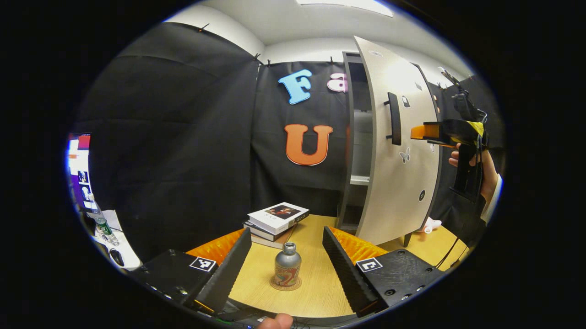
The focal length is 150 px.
(1) depth of the bottle at [287, 266]
Report lengths in centimeters.
Solution: ~24.7 cm
(2) Estimate how far from the lens point [197, 244] is. Report lengths in centimeters.
Solution: ~65.4 cm
(3) Need the farther of point [332, 225] and point [268, 191] from the camera.
Solution: Point [268, 191]
(4) I need the actual distance from the bottle at [287, 266] to point [249, 165], not the on-screen one. Report lengths in centimeters.
Solution: ~77.3 cm
(5) How far back is point [263, 200] relative to point [215, 247], as seen by the camera? Report lengths in centimeters.
Solution: ~86.8 cm
